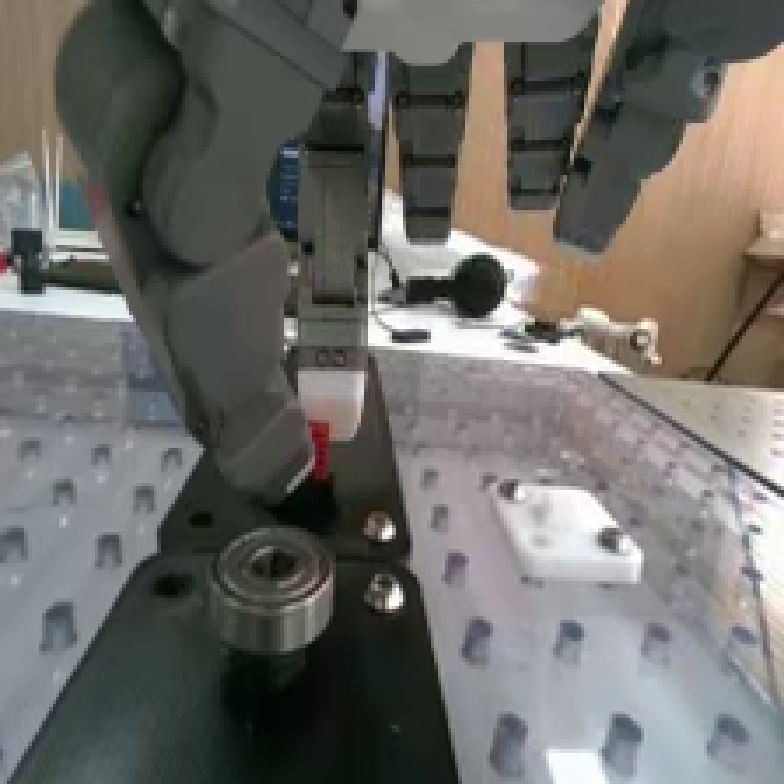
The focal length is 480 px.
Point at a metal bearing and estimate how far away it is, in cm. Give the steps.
Location: (274, 589)
Edges: (211, 591), (330, 591)
Size in pixels = 330 − 211 = 119 px
True size ≈ 2.1 cm
Distance = focal length × true size / size in pixels = 480 × 2.1 / 119 = 8.5 cm
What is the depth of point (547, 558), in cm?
14.1
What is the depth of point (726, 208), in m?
2.721
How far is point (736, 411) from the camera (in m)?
0.342
